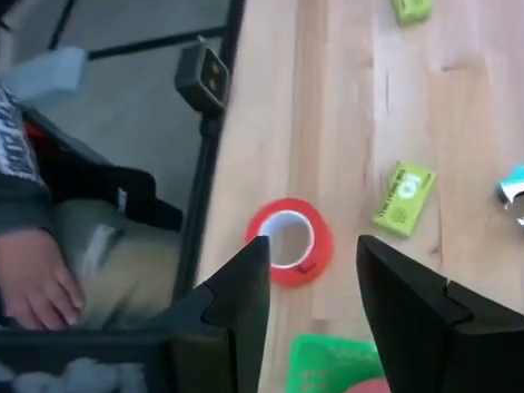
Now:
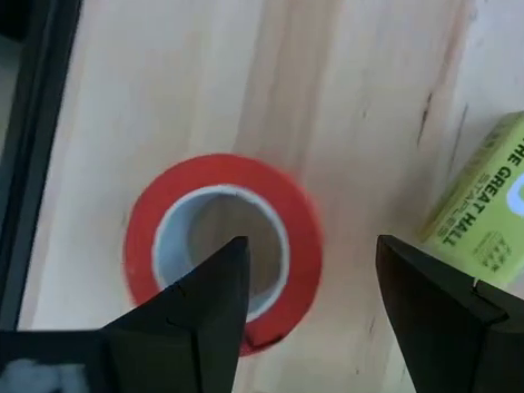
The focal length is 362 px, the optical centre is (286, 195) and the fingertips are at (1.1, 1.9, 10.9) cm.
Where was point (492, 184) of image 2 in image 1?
[392, 189]
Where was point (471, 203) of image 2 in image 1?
[386, 199]
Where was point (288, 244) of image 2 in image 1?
[313, 230]
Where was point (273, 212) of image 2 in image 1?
[305, 218]
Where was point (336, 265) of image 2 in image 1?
[339, 234]
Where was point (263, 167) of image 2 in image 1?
[299, 201]
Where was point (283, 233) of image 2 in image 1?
[310, 226]
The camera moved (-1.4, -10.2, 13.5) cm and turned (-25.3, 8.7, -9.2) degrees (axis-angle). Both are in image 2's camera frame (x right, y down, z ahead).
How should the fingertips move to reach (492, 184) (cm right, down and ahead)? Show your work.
Match in image 1: (392, 189)
Lens distortion: small
Corrected for the turn = (392, 189) rotated by (25.3, -8.7, 9.2) degrees = (355, 35)
Disparity in y = 35 - 184 = -149 px
Pixels from centre = 35 - 195 = -160 px
Depth = (focal length * move down - pixels from centre * move ahead) / disparity = (362 * (-10.2) - (-160) * 13.5) / (-149) = (-3692.4 - (-2160)) / (-149) = -1532.4 / (-149) = 10.3 cm
Right of the camera = (x - centre x) * depth / focal length = (492 - 286) * 10.3 / 362 = 5.9 cm
Down from the camera = (y - centre y) * depth / focal length = (184 - 195) * 10.3 / 362 = -0.3 cm
Offset = (right, down, depth) - fingertips = (5.9, -0.3, 10.3) - (1.1, 1.9, 10.9) = (4.8, -2.2, -0.6) cm
Between the fingers? no
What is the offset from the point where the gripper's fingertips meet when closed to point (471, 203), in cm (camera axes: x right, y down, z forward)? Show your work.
Match in image 1: (386, 199)
Lens distortion: small
Corrected for the turn = (386, 199) rotated by (25.3, -8.7, 9.2) degrees = (346, 45)
Disparity in y = 45 - 203 = -158 px
Pixels from centre = 45 - 195 = -150 px
Depth = (focal length * move down - pixels from centre * move ahead) / disparity = (362 * (-10.2) - (-150) * 13.5) / (-158) = (-3692.4 - (-2025)) / (-158) = -1667.4 / (-158) = 10.6 cm
Right of the camera = (x - centre x) * depth / focal length = (471 - 286) * 10.6 / 362 = 5.4 cm
Down from the camera = (y - centre y) * depth / focal length = (203 - 195) * 10.6 / 362 = 0.2 cm
Offset = (right, down, depth) - fingertips = (5.4, 0.2, 10.6) - (1.1, 1.9, 10.9) = (4.3, -1.7, -0.3) cm
Between the fingers? maybe
